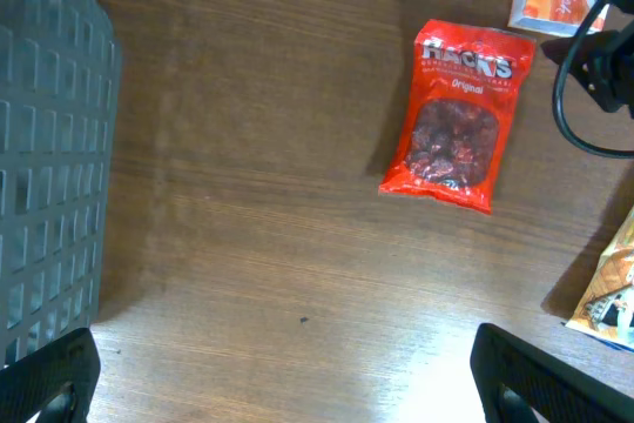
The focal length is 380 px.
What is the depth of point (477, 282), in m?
0.400
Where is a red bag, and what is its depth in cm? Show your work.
Position in the image: (472, 60)
Edge pixels: (437, 197), (479, 28)
Span in the image = √((479 - 437)² + (197 - 28)²) = 174 px
True span ≈ 15.8 cm
Depth = focal length · true span / span in the image = 380 · 15.8 / 174 = 34.5 cm
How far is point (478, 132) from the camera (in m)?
0.351
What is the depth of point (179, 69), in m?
0.376
